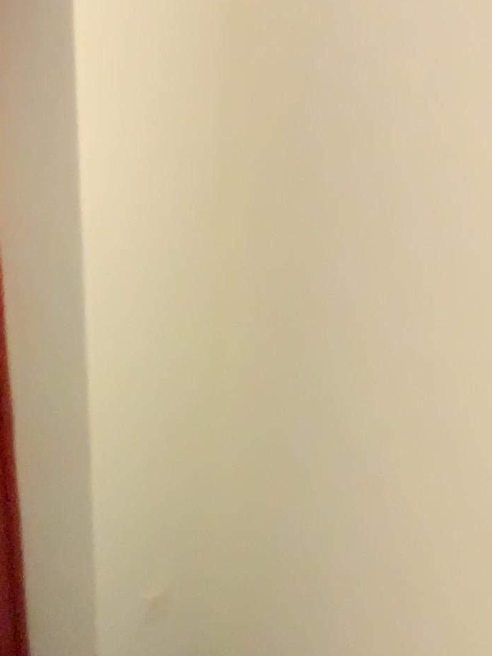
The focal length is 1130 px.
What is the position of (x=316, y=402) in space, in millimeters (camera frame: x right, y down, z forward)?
(142, 151, 2290)

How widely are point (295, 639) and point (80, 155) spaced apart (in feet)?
3.89

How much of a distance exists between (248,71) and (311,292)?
0.50 m

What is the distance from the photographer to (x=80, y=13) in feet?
7.18

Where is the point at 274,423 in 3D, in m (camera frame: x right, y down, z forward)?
(0.06, 0.21, 2.54)

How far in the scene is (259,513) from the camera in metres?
2.73

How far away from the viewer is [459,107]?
5.63 feet

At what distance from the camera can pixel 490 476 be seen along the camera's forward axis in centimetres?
176

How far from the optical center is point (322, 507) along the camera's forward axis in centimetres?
233

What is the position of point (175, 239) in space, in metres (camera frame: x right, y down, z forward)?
(-0.16, -0.20, 2.56)

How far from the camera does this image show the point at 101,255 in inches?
95.8

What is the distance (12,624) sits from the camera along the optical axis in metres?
3.06

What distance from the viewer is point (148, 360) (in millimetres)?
2678

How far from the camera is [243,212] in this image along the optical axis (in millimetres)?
2545
